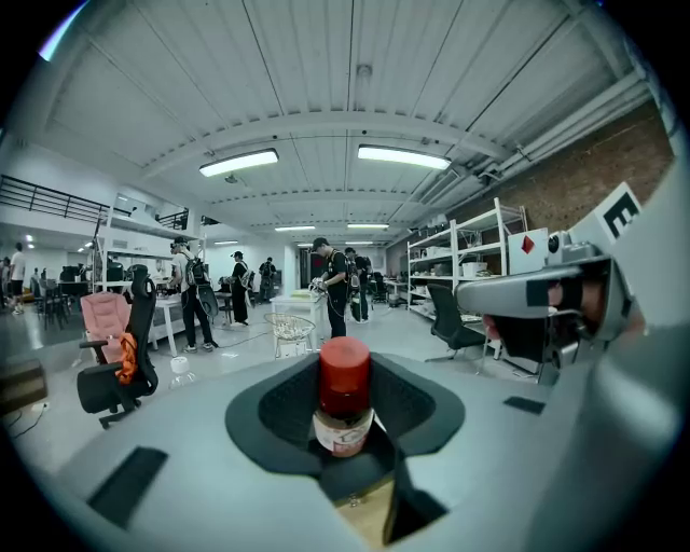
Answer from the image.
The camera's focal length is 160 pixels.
So how far away from us is the surface at (x=394, y=164) in this picture?
2.3 m.
Give the depth of the surface at (x=337, y=196) relative to the camera.
3.3 m.
Compute the depth of the surface at (x=283, y=320) in camera coordinates.
1.8 m.
